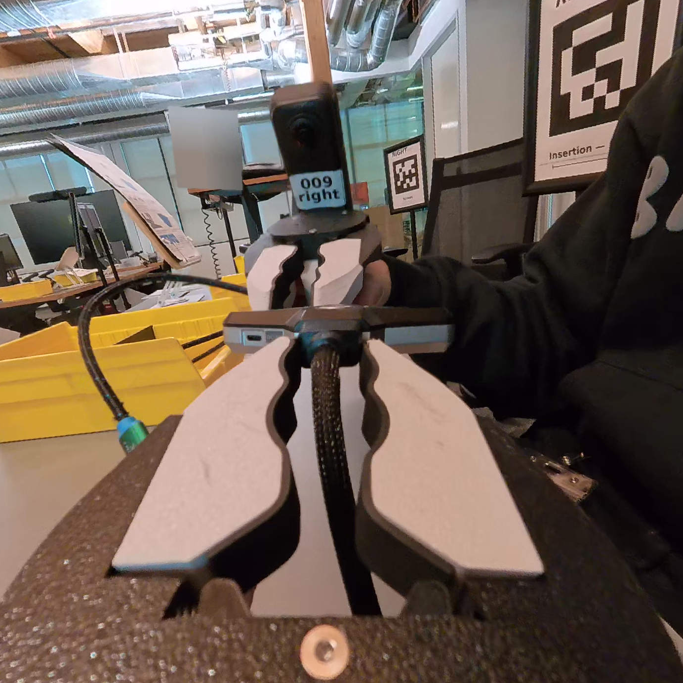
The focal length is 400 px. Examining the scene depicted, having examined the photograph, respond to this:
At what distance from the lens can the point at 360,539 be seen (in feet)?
0.246

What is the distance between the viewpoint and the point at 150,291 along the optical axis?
14.841 ft

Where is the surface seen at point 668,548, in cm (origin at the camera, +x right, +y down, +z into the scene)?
(21.5, 13.9, 25.8)

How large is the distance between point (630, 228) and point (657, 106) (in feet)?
0.283

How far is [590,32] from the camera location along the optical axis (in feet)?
2.106

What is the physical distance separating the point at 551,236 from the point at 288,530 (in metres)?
0.439

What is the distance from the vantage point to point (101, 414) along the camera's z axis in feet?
1.439

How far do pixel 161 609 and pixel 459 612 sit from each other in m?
0.046

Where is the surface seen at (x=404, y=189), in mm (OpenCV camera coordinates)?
(302, -733, 2079)

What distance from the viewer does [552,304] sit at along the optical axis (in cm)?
40.6

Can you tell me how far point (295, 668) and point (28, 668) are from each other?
3.5 cm

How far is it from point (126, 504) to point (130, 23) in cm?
530.9

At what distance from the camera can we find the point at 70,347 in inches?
23.98

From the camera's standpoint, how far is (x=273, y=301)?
22.7 centimetres

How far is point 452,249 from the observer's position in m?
1.609

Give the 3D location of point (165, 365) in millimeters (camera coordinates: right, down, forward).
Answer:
(-189, 29, 414)

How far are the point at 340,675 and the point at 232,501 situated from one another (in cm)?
3.4

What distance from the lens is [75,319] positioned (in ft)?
10.871
